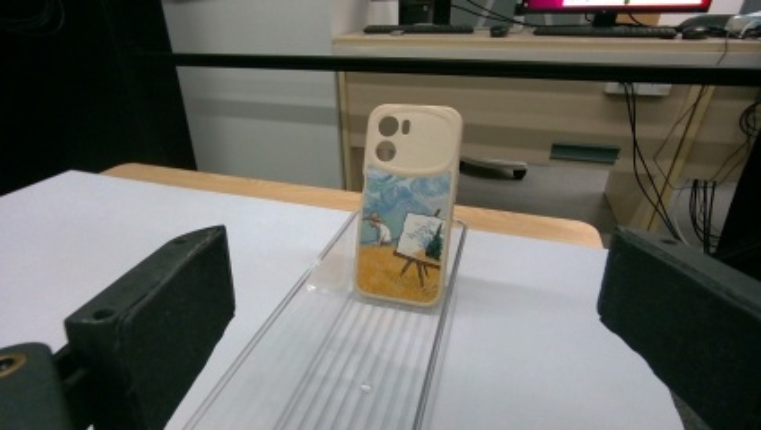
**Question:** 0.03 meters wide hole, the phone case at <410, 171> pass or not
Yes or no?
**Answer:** no

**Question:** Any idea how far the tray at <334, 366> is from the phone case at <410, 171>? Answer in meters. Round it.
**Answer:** 0.16 meters

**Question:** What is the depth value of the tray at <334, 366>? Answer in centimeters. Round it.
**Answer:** 28 centimeters

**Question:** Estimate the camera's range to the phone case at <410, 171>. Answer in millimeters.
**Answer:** 326 millimeters

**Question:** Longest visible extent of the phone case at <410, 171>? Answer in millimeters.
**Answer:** 163 millimeters

